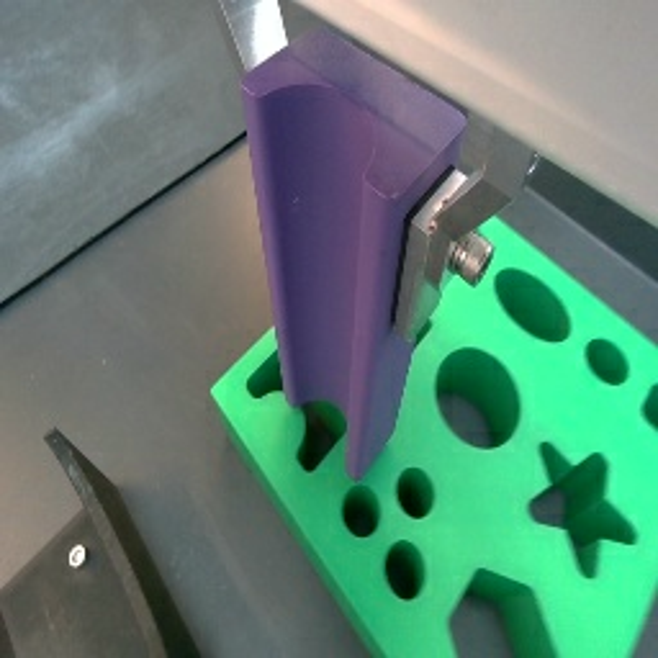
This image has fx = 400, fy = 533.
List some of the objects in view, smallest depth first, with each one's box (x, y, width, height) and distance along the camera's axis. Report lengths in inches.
1. green shape sorting board: [213, 218, 445, 440], 8.7 in
2. black angle bracket: [0, 429, 198, 229], 9.3 in

